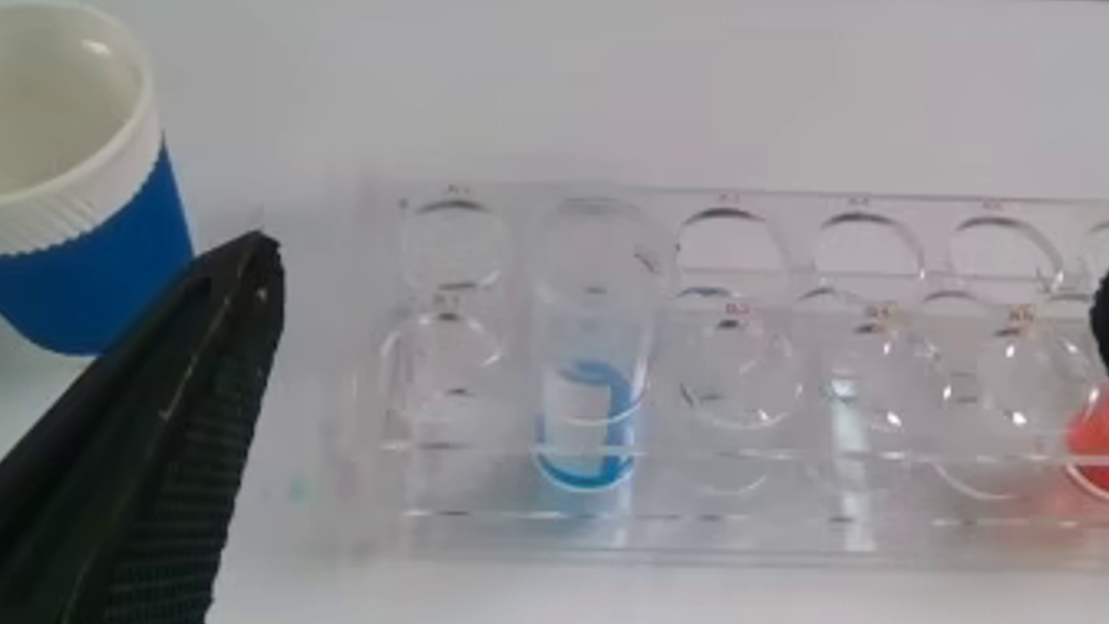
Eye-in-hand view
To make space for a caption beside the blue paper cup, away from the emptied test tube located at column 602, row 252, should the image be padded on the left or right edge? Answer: Left.
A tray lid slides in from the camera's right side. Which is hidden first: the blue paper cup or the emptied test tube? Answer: The emptied test tube.
